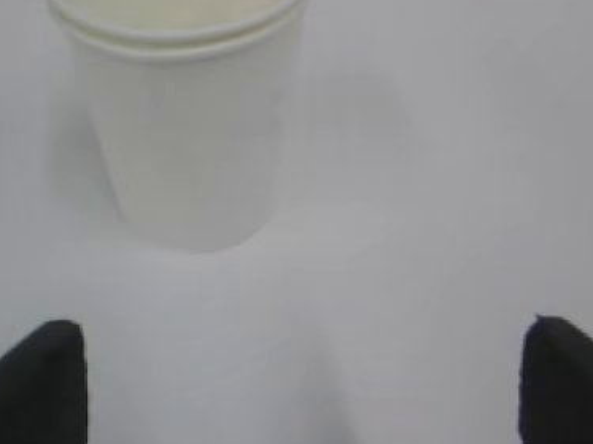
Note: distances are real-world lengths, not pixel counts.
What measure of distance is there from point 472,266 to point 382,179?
0.05 meters

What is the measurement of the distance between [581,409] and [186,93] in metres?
0.14

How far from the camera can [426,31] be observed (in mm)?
360

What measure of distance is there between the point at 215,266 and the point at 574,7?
0.24 metres

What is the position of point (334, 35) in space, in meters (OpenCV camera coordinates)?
(0.018, -0.085, 0.354)

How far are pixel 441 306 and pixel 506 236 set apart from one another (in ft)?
0.13

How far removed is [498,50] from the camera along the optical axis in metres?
0.35

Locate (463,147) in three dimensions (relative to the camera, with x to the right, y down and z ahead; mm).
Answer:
(64, -29, 300)

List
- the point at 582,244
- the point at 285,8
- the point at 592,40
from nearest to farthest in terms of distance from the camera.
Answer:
the point at 285,8, the point at 582,244, the point at 592,40

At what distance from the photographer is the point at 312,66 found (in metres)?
0.34

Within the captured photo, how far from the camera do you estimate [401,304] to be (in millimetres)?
243

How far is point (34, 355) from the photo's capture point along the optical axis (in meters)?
0.10

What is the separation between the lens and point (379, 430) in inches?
8.35

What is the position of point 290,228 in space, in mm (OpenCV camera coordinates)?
(-2, 2, 266)

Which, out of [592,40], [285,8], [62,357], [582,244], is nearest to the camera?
[62,357]

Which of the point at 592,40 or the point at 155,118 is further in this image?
the point at 592,40

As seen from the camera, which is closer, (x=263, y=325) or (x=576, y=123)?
(x=263, y=325)

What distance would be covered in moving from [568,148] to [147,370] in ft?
0.59

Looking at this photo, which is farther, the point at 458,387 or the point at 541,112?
the point at 541,112

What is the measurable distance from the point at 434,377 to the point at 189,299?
0.251 feet

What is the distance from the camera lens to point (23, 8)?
14.18 inches

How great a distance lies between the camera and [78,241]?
0.847 feet

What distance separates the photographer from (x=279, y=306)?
0.24 metres
